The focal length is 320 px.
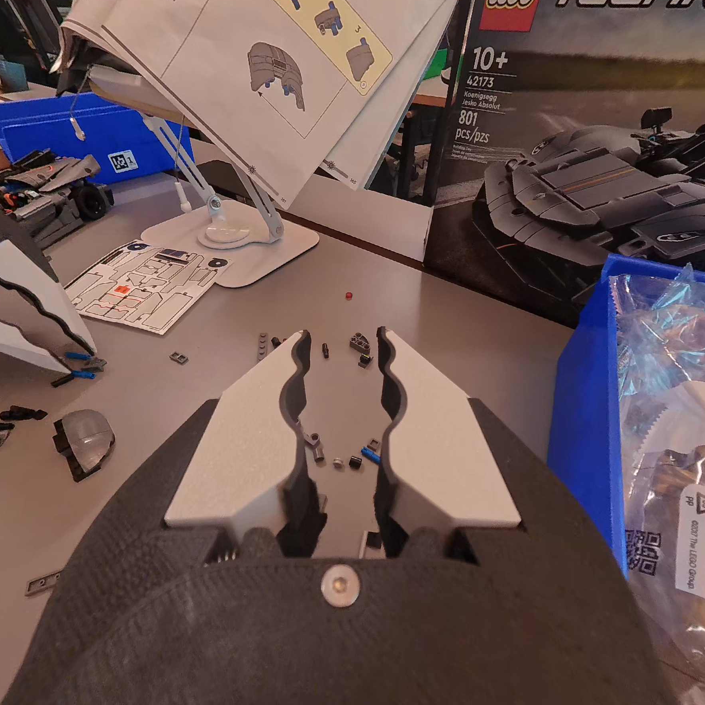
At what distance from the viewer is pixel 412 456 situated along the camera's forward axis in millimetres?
75

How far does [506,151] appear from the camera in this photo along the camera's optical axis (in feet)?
0.98

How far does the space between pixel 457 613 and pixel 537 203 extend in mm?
348

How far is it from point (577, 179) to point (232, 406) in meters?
0.33

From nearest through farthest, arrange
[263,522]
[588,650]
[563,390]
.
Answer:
[588,650] < [263,522] < [563,390]

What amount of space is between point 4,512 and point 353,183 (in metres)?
0.35

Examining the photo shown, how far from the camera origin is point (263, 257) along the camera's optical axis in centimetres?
42.6

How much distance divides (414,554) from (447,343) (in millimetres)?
288

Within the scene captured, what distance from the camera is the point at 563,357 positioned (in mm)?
295

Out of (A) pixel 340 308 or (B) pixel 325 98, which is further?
(A) pixel 340 308

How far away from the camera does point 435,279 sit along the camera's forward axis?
1.325ft

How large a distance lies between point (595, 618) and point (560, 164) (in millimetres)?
331

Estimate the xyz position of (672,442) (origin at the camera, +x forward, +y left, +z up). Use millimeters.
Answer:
(145, -142, -41)

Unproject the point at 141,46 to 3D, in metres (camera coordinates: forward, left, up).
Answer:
(0.251, 0.162, 0.234)

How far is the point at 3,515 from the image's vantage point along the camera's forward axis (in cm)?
20.5

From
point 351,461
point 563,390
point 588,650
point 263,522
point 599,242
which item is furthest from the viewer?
point 599,242

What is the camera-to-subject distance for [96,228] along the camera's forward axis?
1.584ft

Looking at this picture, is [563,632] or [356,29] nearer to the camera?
[563,632]

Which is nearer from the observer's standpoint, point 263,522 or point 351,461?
point 263,522

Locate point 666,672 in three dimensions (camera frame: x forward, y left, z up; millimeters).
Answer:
(104, -103, -106)

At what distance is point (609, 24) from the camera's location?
0.22 m

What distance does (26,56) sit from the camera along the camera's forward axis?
3069 millimetres

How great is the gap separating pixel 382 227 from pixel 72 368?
421 millimetres
